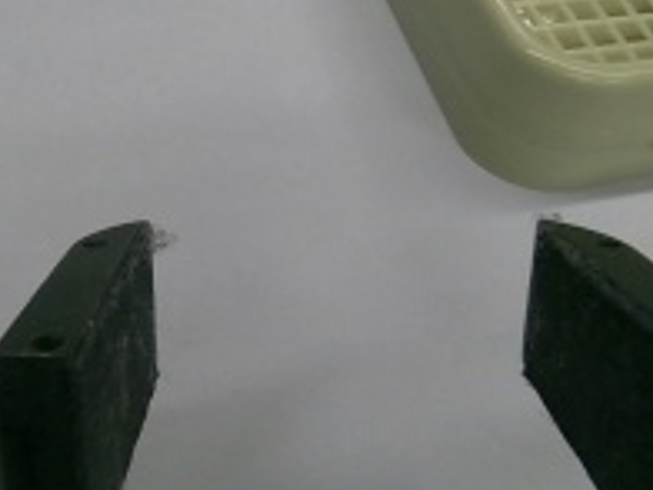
If you measured from the camera, would the point at 298,358 or the point at 278,121 be closer? The point at 298,358
Give me the range from the camera to the point at 488,175. (in centimeters) Write numbers in words. Seventeen centimetres
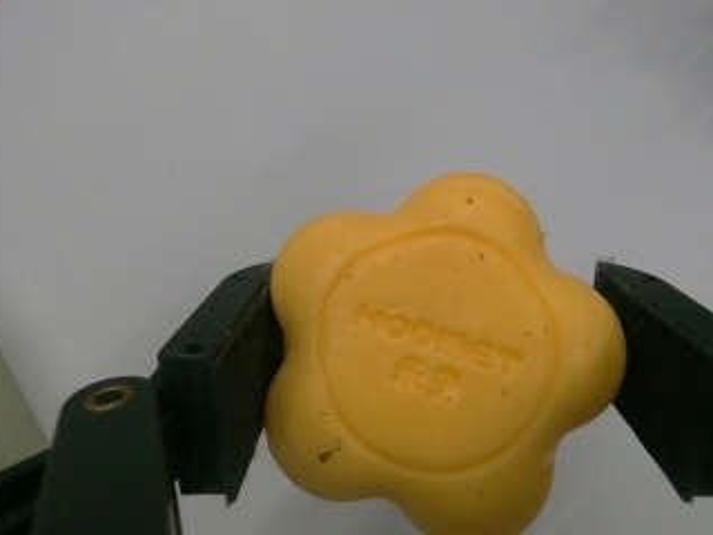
If you measured from the camera, would the point at 682,261 or the point at 431,313 be closer? The point at 431,313
Give me the range from the camera to the point at 230,103. (in centimeters) Write numbers in words. Twenty-five centimetres
